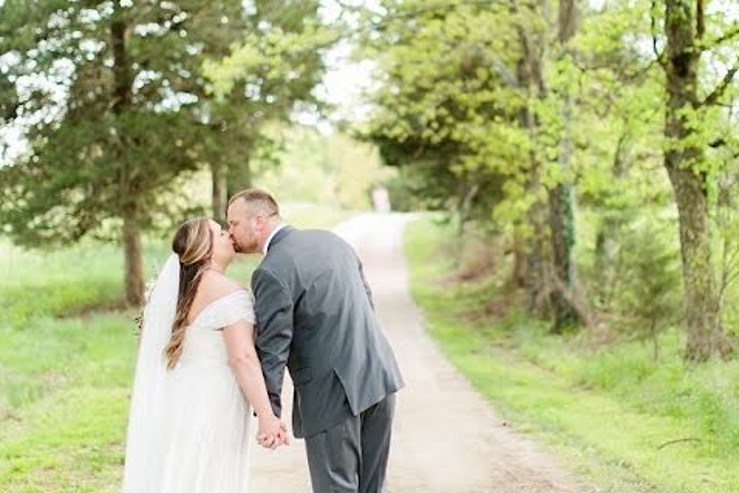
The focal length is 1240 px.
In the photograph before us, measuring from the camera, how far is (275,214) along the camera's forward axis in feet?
20.6

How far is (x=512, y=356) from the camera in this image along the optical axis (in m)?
20.3

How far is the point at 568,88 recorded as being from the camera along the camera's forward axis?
19535mm

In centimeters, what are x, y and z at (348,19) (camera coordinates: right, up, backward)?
(-41, 449, -2430)

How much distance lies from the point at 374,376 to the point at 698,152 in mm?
10374

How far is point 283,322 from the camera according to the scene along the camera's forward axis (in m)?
6.11

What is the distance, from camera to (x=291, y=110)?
28.9 m

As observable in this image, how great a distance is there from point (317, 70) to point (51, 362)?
33.6ft

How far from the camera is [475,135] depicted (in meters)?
26.7

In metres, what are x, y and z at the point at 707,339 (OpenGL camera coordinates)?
(4.24, -1.16, -15.51)

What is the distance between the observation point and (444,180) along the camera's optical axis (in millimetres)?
31012

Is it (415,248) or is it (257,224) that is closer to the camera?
(257,224)

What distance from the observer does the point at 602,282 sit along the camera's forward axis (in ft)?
74.3

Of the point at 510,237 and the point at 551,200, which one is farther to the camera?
the point at 510,237

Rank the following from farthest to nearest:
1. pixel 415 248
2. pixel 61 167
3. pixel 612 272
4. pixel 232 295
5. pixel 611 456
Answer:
pixel 415 248 → pixel 61 167 → pixel 612 272 → pixel 611 456 → pixel 232 295

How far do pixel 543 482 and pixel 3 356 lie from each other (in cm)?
1475

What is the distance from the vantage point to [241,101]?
90.2ft

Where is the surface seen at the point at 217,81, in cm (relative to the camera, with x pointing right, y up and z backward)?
(-309, 336, -2503)

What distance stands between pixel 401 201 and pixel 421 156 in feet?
111

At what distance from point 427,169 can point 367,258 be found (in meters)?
12.4

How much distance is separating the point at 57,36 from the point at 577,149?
1131 centimetres

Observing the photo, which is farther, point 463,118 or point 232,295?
point 463,118

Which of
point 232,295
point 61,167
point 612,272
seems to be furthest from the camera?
point 61,167
